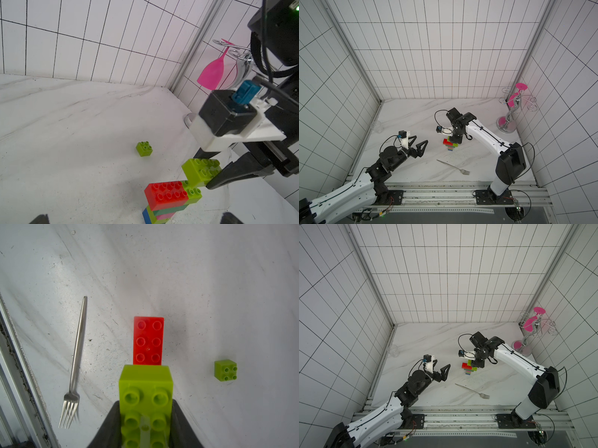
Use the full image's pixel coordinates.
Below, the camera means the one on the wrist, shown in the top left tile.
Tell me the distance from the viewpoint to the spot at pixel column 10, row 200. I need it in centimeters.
I'd estimate 22.1 centimeters.
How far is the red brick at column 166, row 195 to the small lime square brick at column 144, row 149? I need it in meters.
Best guess: 0.178 meters.
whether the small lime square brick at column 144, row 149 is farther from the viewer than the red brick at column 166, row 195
yes
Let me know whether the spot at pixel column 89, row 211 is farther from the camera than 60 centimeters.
no
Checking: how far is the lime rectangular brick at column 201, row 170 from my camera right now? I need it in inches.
Roughly 9.1 inches from the viewpoint.
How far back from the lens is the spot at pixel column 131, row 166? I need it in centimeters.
Estimated at 38.5 centimeters.
